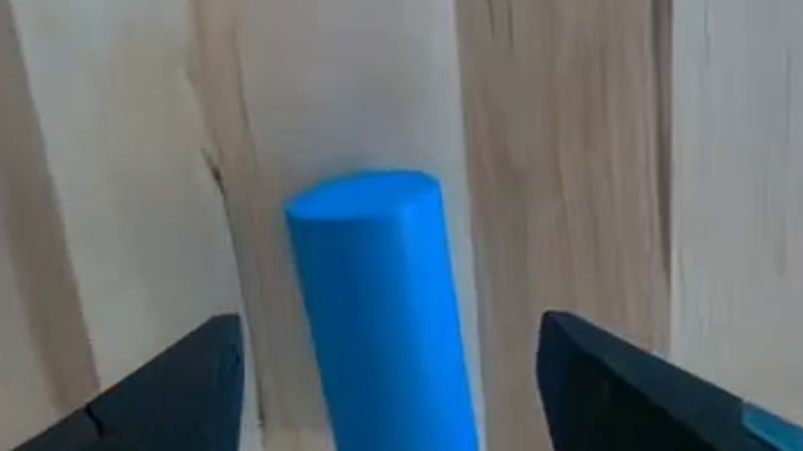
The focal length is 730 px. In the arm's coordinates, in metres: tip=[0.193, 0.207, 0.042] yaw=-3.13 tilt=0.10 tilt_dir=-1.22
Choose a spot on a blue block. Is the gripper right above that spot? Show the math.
Blue block: at (368, 218)
Spot straight below the gripper: (392, 281)
Error right in the image ≈ -0.004 m
Error up in the image ≈ 0.012 m
Image right, in the arm's axes = (cos(yaw), sin(yaw)) = (cos(-3.13), sin(-3.13)) = (-1.000, -0.012)
Image up, in the arm's axes = (-sin(yaw), cos(yaw)) = (0.012, -1.000)
Move = error right × image right + error up × image up = -0.004 × (-1.000, -0.012) + 0.012 × (0.012, -1.000) = (0.004, -0.012) m
Target = tip + move = (0.193, 0.207) + (0.004, -0.012) = (0.197, 0.195) m
Distance to move = √(0.004² + (-0.012)²) = 0.013 m
Lined up (within 0.02 m)? 0.013 < 0.02, so yes
